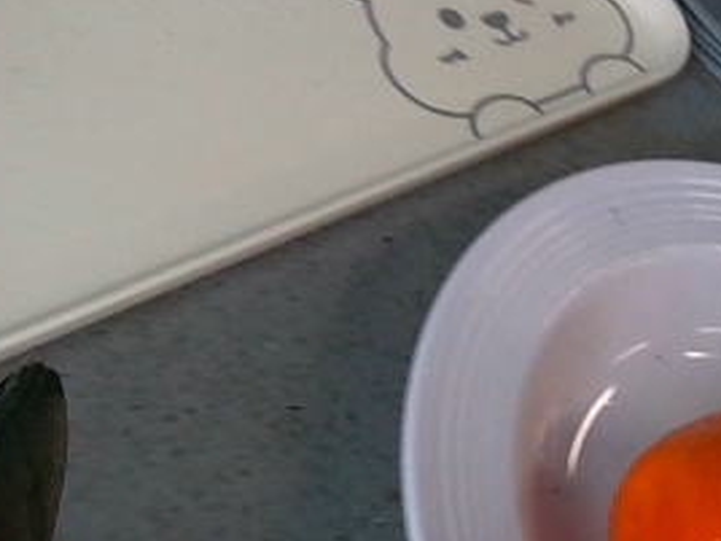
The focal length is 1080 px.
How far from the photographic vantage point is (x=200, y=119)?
326 millimetres

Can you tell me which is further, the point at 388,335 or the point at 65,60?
the point at 65,60

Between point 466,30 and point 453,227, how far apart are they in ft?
0.29

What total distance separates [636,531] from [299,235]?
12.3 cm

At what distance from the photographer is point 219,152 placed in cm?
32.1

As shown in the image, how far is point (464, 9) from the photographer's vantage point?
38.8 cm

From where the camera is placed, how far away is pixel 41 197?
296 mm

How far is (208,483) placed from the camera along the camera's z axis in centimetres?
26.5

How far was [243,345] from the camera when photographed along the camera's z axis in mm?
288

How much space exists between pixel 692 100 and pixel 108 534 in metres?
0.26

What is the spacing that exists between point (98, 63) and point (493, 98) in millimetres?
132

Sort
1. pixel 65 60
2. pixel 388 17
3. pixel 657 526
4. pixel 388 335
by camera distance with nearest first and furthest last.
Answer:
1. pixel 657 526
2. pixel 388 335
3. pixel 65 60
4. pixel 388 17

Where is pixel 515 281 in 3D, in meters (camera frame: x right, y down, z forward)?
(0.041, 0.002, 0.283)

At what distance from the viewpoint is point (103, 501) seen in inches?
10.05

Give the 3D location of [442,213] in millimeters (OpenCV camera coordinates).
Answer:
(26, -18, 333)

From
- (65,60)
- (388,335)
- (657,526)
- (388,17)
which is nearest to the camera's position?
(657,526)

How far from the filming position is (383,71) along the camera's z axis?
35.8cm

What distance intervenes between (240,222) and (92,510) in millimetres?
92

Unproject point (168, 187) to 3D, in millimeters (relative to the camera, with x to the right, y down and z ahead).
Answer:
(-55, -24, 309)

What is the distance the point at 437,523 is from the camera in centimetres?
23.8
